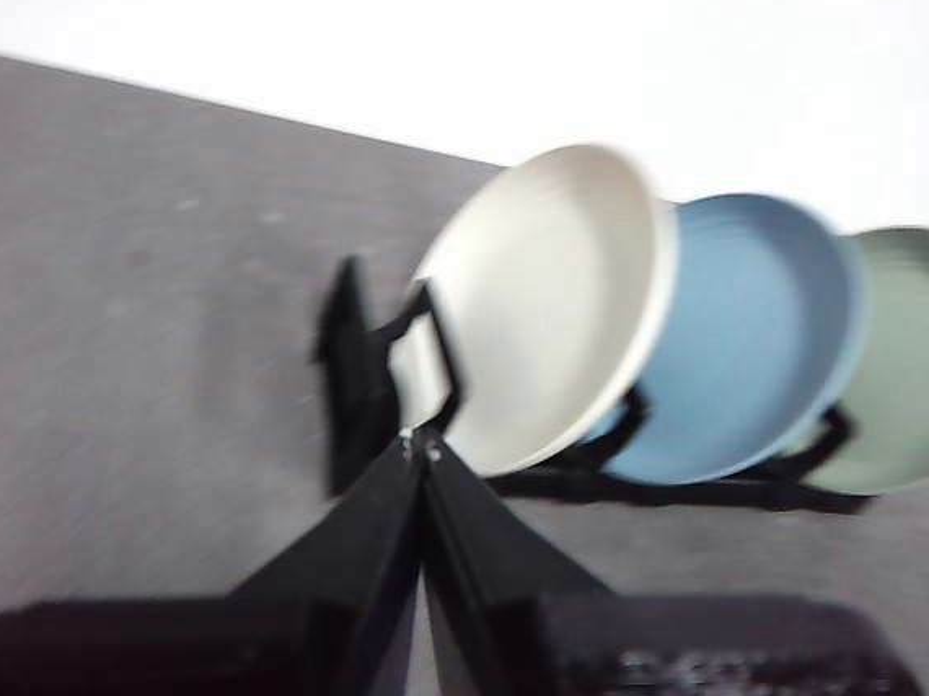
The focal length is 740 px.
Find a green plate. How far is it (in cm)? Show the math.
Pixel: (887, 393)
Endpoints: (867, 232), (867, 493)
Span in pixels = 493 - 232 = 261 px
Actual span ≈ 19.5 cm
Depth = focal length × actual span / span in pixels = 740 × 19.5 / 261 = 55.3 cm
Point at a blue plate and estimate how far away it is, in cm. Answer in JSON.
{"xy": [753, 354], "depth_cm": 44.8}
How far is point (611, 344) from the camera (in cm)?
38.1
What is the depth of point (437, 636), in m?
0.106
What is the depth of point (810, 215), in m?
0.451
